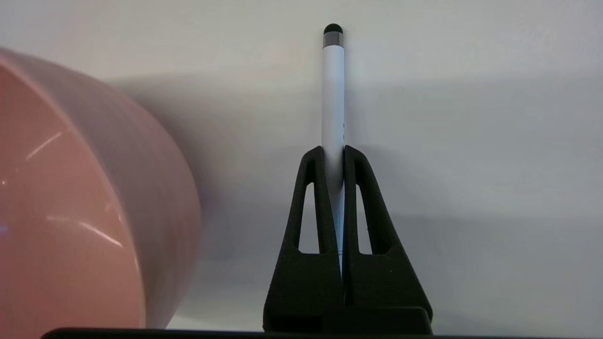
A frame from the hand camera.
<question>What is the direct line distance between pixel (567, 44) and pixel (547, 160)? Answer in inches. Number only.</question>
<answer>2.1</answer>
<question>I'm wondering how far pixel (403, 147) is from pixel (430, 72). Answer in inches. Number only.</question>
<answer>1.6</answer>
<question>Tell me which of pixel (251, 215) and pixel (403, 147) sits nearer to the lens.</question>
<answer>pixel (403, 147)</answer>
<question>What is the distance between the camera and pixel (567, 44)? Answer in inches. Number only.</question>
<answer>5.4</answer>
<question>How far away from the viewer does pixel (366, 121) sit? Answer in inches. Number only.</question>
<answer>6.6</answer>
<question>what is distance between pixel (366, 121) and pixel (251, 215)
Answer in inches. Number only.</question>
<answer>3.6</answer>
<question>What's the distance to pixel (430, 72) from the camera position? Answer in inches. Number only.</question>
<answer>6.1</answer>
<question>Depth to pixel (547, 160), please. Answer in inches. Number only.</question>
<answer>5.9</answer>
